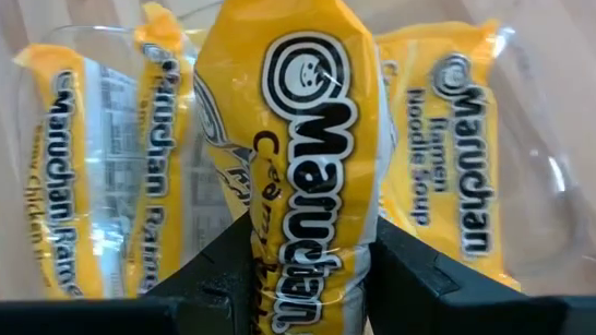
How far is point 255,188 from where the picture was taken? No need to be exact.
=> 0.07 metres.
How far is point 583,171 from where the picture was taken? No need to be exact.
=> 0.20 metres.
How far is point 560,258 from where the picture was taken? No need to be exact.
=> 0.19 metres.
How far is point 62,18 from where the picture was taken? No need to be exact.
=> 0.29 metres.
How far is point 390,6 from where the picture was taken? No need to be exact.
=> 0.23 metres.
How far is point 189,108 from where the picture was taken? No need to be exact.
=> 0.16 metres.
